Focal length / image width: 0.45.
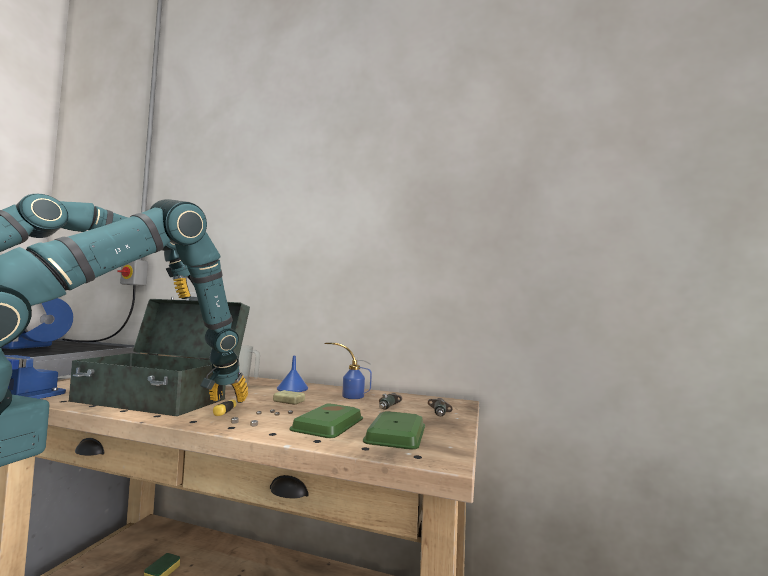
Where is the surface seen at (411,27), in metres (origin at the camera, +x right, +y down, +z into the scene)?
(0.112, -1.057, 1.450)

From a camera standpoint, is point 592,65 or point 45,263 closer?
point 45,263

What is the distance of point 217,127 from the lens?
1.686m

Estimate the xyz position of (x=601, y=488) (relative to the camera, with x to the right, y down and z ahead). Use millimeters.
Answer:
(710, 655, 1167)

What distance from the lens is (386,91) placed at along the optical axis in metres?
1.463

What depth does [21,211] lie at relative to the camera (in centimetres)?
88.9

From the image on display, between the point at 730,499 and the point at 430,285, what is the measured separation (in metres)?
1.116

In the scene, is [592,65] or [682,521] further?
[592,65]

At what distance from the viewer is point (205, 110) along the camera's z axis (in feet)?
5.618

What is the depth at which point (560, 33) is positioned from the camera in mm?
1291

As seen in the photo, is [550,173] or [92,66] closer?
[550,173]

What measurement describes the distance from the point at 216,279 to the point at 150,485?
4.189 feet

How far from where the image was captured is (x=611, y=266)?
1200 millimetres

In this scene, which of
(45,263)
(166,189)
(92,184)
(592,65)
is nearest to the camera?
(45,263)

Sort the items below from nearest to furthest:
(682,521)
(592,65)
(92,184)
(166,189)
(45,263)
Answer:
(45,263), (682,521), (592,65), (166,189), (92,184)

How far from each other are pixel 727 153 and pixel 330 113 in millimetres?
1411

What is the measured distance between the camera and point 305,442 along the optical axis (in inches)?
32.84

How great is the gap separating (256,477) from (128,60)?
2.187m

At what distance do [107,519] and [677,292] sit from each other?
241.3 cm

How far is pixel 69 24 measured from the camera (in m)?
2.016

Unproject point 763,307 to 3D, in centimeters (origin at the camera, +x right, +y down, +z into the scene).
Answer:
(114.8, 5.9, 108.1)

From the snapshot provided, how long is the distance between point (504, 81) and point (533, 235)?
59.3 centimetres

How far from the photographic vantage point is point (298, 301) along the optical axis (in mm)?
1512
